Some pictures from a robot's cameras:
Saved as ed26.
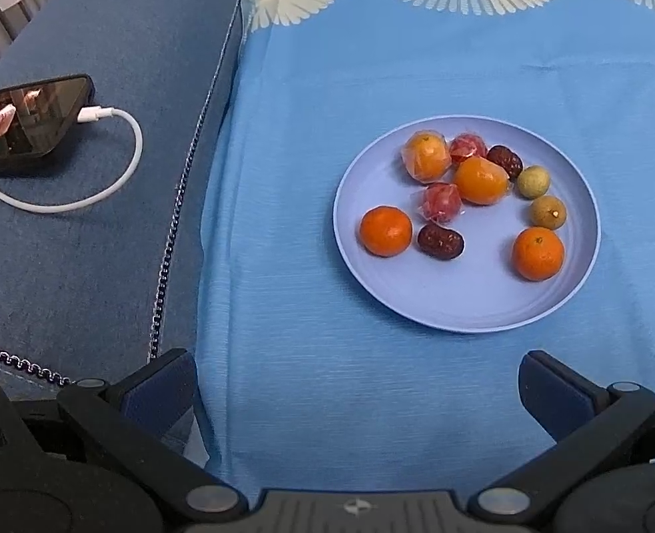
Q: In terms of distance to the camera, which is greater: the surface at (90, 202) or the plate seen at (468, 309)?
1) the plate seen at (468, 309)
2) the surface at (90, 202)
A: 1
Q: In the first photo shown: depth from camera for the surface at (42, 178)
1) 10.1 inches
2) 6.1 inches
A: 1
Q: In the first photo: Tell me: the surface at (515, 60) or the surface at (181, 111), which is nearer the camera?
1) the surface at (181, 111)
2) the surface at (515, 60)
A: 1
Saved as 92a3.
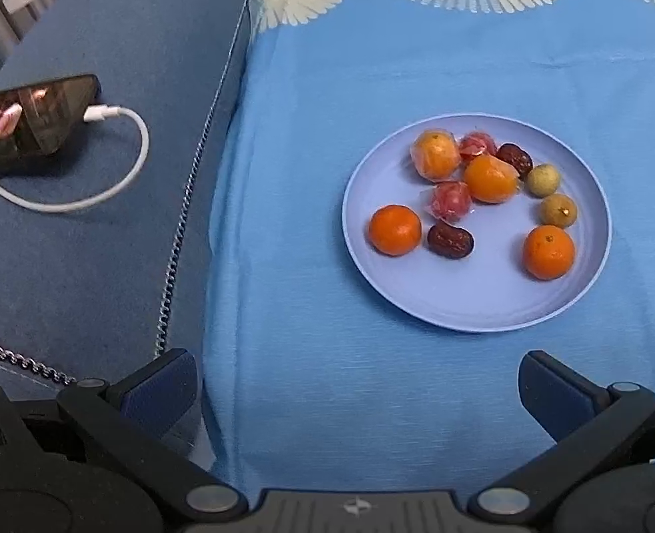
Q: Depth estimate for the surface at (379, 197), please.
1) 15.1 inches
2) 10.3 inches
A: 1
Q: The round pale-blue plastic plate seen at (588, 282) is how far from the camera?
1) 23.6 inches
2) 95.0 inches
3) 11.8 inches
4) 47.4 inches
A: 3
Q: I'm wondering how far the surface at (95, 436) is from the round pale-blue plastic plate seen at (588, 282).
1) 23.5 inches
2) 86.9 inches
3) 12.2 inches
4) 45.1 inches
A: 3
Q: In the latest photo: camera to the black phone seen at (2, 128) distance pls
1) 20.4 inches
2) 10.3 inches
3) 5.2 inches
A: 2
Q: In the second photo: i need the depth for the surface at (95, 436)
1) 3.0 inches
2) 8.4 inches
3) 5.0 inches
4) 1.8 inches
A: 1
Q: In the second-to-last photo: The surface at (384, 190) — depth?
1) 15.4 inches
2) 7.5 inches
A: 1
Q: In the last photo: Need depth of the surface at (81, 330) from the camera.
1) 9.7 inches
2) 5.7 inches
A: 1
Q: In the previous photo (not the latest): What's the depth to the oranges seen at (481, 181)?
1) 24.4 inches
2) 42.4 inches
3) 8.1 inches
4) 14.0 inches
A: 4
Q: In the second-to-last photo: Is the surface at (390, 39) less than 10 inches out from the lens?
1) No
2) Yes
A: 1
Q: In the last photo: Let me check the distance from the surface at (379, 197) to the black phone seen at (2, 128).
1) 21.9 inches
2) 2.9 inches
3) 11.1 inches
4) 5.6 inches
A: 3
